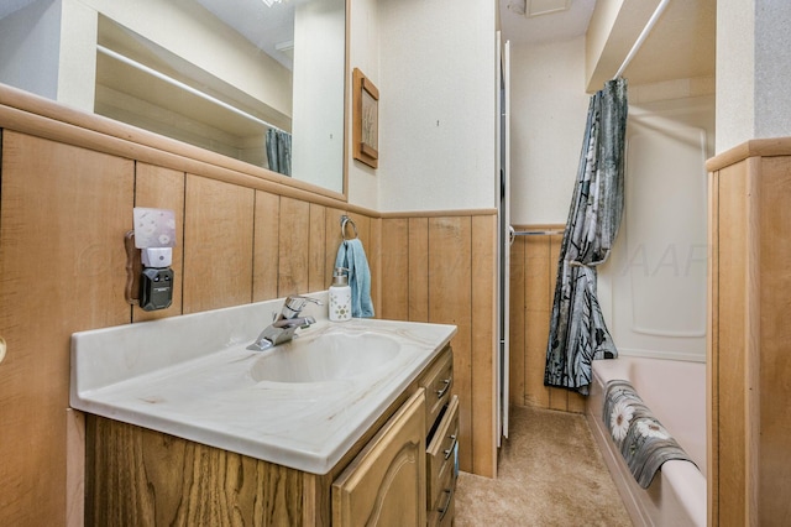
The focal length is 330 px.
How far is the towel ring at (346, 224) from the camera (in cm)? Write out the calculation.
Edges: (345, 215), (345, 239)
Real size ≈ 9.8 cm
Size in the image = 239 − 215 = 24 px
Distance = focal length × real size ÷ size in the image = 330 × 9.8 ÷ 24 = 134.8 cm
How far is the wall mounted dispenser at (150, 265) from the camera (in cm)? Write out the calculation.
Edges: (152, 207), (147, 311)
Real size ≈ 19.4 cm
Size in the image = √((152 − 147)² + (311 − 207)²) = 104 px
Distance = focal length × real size ÷ size in the image = 330 × 19.4 ÷ 104 = 61.6 cm
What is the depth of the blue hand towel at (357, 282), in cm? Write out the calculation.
Edges: (345, 239), (367, 317)
Real size ≈ 31.7 cm
Size in the image = √((367 − 345)² + (317 − 239)²) = 81 px
Distance = focal length × real size ÷ size in the image = 330 × 31.7 ÷ 81 = 129.1 cm
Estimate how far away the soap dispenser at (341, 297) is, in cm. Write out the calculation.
Edges: (338, 267), (340, 321)
Real size ≈ 19.1 cm
Size in the image = √((340 − 338)² + (321 − 267)²) = 54 px
Distance = focal length × real size ÷ size in the image = 330 × 19.1 ÷ 54 = 116.7 cm
